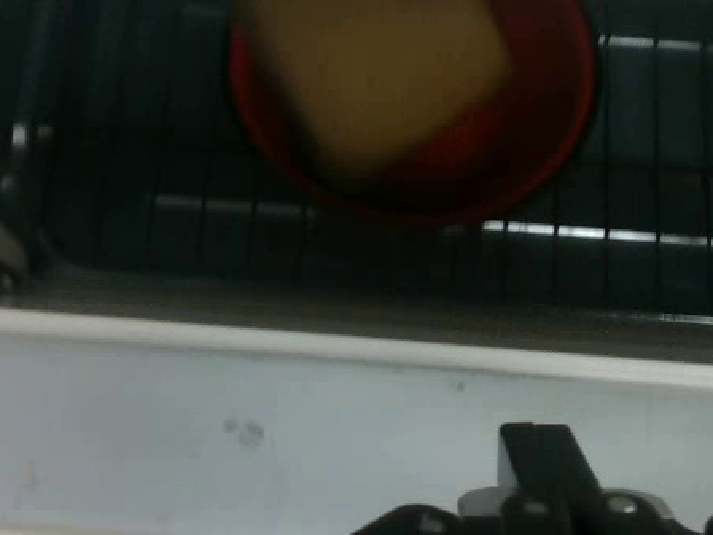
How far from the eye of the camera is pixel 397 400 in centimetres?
46.2

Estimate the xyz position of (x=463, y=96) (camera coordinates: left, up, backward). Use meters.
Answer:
(-0.048, 0.077, -0.435)

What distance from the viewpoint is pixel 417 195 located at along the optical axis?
0.47m

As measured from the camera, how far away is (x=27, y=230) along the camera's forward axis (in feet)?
1.46

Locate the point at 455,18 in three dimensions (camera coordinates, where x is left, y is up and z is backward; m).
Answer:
(-0.042, 0.105, -0.410)

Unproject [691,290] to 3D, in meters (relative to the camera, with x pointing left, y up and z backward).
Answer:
(-0.163, -0.011, -0.466)

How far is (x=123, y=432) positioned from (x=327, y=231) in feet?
0.45

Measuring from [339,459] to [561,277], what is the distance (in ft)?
0.46

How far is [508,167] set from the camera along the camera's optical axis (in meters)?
0.44

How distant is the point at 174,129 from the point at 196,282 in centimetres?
8.4

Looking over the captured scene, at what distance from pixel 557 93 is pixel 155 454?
0.25 meters

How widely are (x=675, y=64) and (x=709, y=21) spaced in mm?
32

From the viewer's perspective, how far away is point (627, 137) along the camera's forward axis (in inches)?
19.36

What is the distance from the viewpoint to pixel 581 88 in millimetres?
415

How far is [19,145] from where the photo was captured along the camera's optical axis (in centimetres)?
44.6

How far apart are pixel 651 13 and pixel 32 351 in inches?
14.26

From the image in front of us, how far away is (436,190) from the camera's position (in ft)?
1.53

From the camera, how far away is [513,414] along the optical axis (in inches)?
18.07
